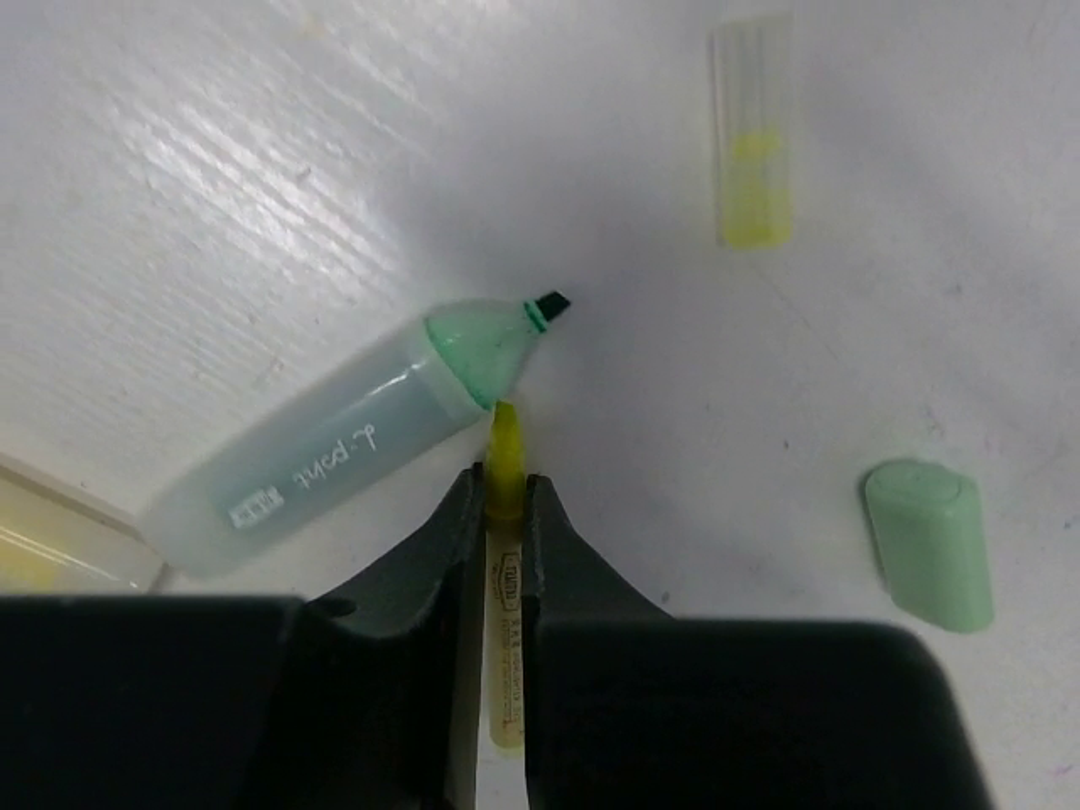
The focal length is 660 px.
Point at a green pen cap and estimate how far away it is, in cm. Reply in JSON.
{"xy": [923, 507], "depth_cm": 14.4}
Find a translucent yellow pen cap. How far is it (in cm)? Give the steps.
Location: (503, 464)
Edge pixels: (504, 402), (504, 522)
Size in the image = 522 - 402 = 120 px
Real size ≈ 2.7 cm
Distance = focal length · real size / size in the image = 660 · 2.7 / 120 = 14.9 cm
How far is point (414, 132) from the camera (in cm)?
12.1
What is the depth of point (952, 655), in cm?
18.8
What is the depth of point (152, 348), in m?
0.135
